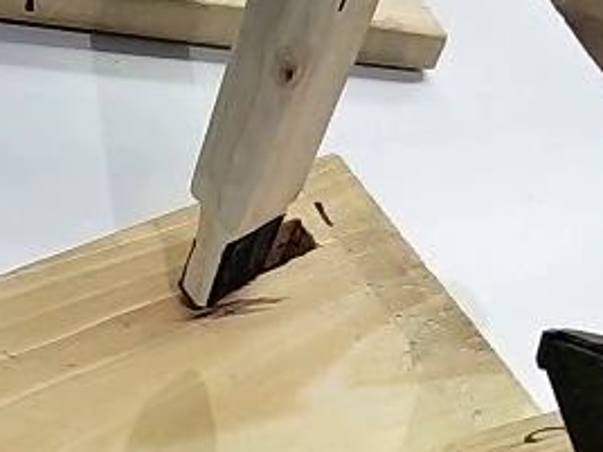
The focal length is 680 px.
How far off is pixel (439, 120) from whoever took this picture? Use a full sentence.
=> Pixel (439, 120) sits 34.0 cm from the camera.
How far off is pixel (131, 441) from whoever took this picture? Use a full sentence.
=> Pixel (131, 441) sits 16.2 cm from the camera.
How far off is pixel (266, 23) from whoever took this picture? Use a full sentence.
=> Pixel (266, 23) sits 15.8 cm from the camera.
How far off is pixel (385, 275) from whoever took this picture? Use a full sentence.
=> Pixel (385, 275) sits 23.5 cm from the camera.
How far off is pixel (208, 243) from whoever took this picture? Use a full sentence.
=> Pixel (208, 243) sits 18.3 cm from the camera.
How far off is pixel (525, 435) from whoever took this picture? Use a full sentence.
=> Pixel (525, 435) sits 17.7 cm from the camera.
